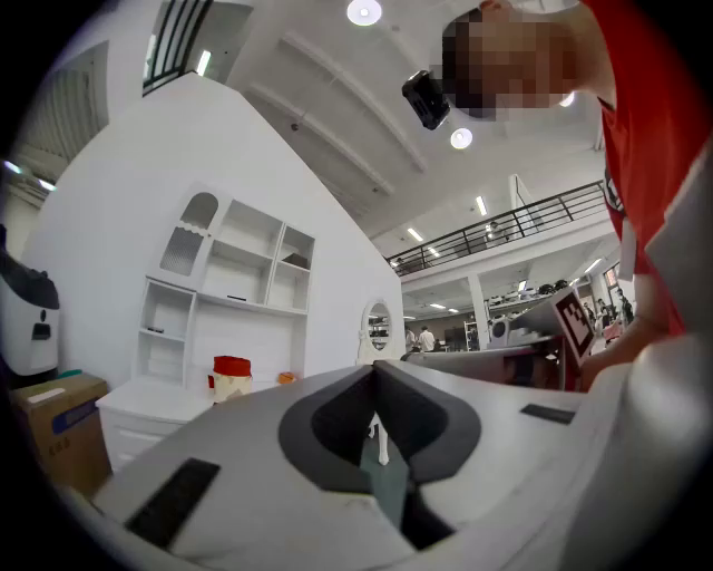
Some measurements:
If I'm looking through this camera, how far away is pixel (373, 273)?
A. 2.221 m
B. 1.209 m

A

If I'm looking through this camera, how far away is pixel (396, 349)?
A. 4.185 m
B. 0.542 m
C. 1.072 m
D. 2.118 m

D

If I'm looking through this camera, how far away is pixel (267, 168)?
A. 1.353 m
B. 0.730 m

A

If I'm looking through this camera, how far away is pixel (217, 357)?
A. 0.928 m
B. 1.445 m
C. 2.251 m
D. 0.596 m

D

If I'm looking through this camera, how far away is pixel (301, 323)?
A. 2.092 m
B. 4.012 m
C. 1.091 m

C

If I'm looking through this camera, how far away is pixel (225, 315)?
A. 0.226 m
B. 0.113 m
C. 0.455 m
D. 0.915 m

D

